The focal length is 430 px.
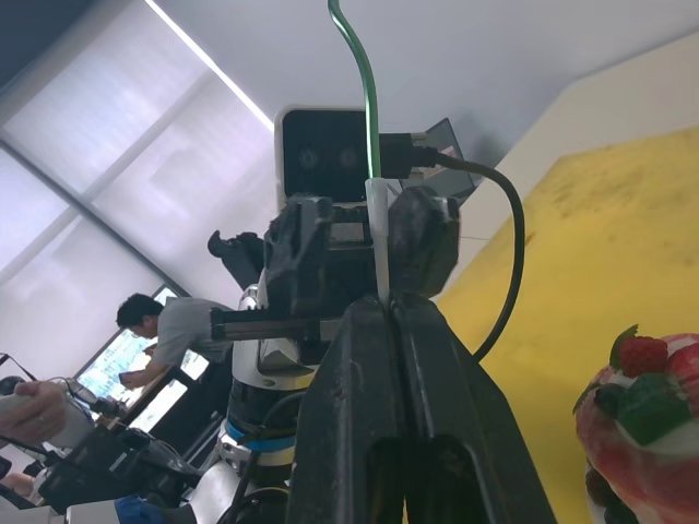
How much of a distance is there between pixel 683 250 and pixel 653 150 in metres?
0.18

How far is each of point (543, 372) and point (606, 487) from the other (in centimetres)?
12.6

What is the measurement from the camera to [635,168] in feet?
1.46

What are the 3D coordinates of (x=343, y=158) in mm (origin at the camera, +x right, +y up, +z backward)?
(-2, 47, -206)

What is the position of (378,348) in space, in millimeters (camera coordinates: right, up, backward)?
(5, -15, -72)

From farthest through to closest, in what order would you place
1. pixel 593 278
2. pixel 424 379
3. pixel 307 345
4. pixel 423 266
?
pixel 593 278 → pixel 307 345 → pixel 423 266 → pixel 424 379

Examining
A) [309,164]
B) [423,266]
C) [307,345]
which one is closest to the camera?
[423,266]

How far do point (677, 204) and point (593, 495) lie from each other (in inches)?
10.52

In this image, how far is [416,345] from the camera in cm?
7.2

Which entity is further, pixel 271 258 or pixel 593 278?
pixel 593 278

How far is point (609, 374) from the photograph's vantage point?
0.621 ft

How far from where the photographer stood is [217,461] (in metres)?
0.34

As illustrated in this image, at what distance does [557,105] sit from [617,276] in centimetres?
56.9

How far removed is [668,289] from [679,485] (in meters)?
0.19

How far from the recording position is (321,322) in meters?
0.16

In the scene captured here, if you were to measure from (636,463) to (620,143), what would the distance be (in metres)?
0.45

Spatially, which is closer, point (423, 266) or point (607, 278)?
point (423, 266)

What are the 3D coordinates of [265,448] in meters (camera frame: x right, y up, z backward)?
(-0.056, -0.133, -0.301)

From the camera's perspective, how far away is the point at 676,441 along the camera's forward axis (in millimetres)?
156

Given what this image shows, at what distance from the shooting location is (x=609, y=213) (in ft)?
1.38

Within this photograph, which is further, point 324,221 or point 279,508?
point 279,508

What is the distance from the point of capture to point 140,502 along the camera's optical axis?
333 millimetres

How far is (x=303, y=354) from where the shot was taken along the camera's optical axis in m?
0.16
